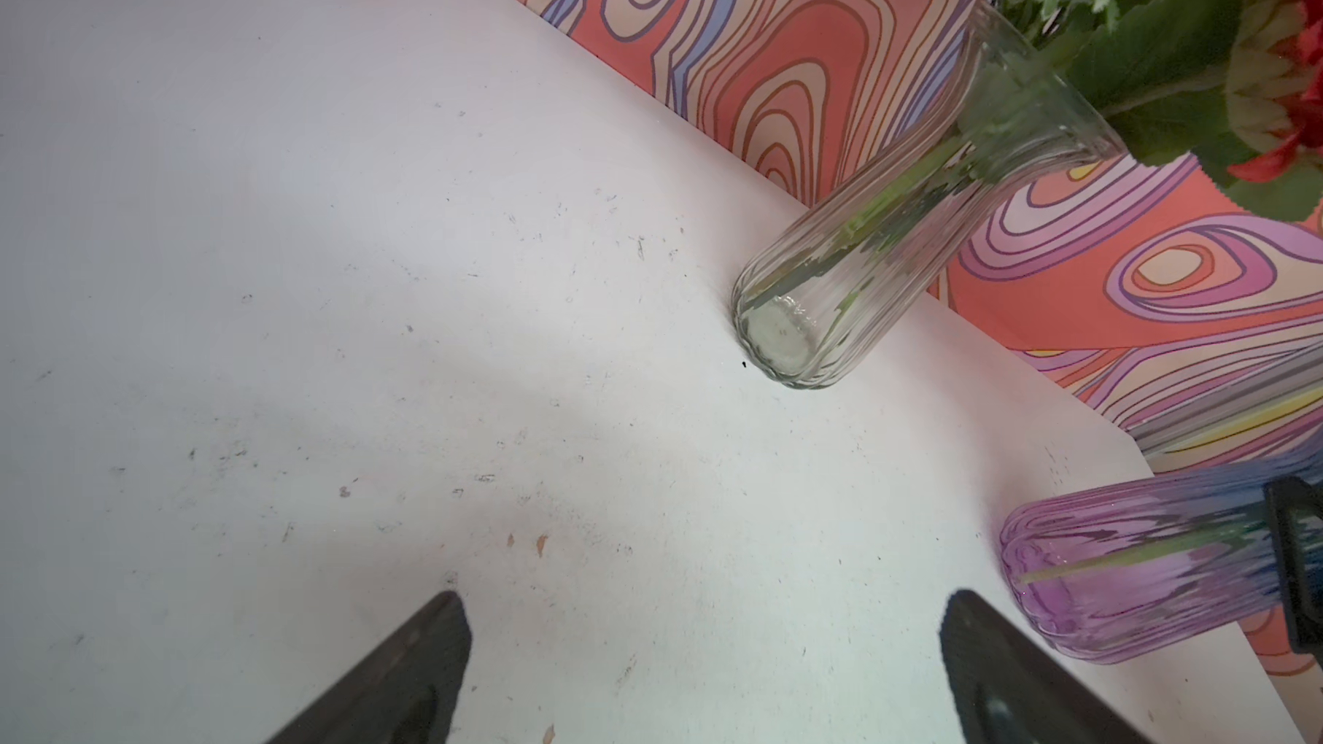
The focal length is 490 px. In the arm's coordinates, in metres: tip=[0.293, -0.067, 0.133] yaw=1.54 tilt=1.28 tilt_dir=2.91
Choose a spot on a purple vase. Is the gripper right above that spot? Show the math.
Purple vase: at (1122, 572)
Where the gripper would land: (509, 713)
Gap right in the image ≈ 0.350 m
Gap up in the image ≈ 0.087 m
Image right, in the arm's axes = (cos(yaw), sin(yaw)) = (cos(1.54), sin(1.54)) = (0.031, 1.000)
Image up, in the arm's axes = (-sin(yaw), cos(yaw)) = (-1.000, 0.031)
Move = gap right × image right + gap up × image up = 0.350 × (0.031, 1.000) + 0.087 × (-1.000, 0.031) = (-0.076, 0.353) m
Goal = tip + move = (0.293, -0.067) + (-0.076, 0.353) = (0.217, 0.286) m
Length of the move = √((-0.076)² + 0.353²) = 0.361 m
Lined up (within 0.02 m)? 0.361 ≥ 0.02, so no
